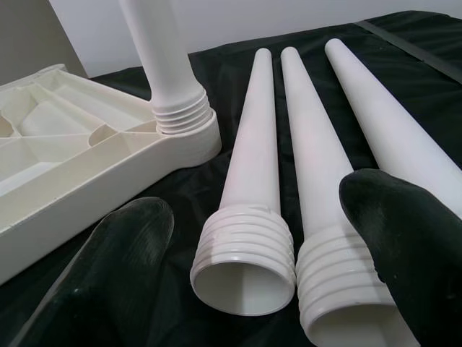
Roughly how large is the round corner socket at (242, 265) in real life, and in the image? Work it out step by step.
Actual span: about 4.5 cm
Edge pixels: (242, 205), (242, 315)
Span in the image = 315 - 205 = 110 px
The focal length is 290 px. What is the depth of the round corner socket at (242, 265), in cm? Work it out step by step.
Depth = focal length * actual span / span in the image = 290 * 4.5 / 110 = 11.9 cm
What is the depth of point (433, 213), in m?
0.064
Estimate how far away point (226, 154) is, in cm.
22.5
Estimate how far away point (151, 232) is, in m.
0.078
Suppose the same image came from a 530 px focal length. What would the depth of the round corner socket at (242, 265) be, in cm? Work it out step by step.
Depth = focal length * actual span / span in the image = 530 * 4.5 / 110 = 21.7 cm
